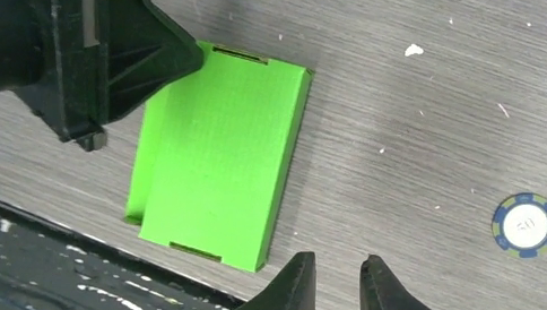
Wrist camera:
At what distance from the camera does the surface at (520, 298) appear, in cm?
28.1 centimetres.
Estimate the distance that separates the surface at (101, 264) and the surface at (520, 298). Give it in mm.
287 millimetres.
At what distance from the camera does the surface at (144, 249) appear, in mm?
352 millimetres.
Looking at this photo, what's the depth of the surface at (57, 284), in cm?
37.2 centimetres.
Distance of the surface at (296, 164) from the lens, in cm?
31.8 centimetres.
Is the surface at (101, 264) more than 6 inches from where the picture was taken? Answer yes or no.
Yes.
